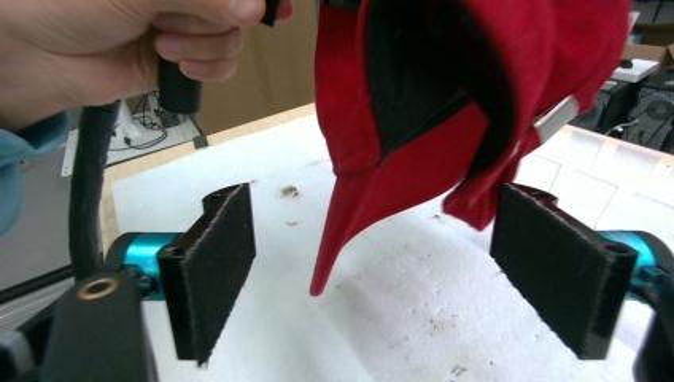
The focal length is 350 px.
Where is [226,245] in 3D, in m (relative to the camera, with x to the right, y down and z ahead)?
(-0.027, 0.014, 0.084)

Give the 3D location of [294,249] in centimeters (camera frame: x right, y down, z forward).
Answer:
(-3.7, 5.2, 30.5)

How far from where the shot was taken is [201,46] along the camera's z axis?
0.17m

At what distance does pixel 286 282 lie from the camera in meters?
0.27

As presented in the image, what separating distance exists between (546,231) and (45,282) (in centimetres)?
158.5

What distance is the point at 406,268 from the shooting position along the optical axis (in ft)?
0.91

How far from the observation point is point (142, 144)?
2.05 meters

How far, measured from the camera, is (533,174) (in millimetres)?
369

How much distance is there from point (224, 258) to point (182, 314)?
0.059 feet

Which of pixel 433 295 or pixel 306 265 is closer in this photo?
pixel 433 295

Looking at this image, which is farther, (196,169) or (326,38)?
(196,169)

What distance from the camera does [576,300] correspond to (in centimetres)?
7.3

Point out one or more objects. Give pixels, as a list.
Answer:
- cap [445,102]

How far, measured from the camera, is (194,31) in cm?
16.7

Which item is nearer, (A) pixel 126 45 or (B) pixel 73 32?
(B) pixel 73 32

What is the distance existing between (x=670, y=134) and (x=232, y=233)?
73.84 inches

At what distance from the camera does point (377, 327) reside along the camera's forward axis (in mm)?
235

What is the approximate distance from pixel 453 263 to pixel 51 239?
162.7 centimetres
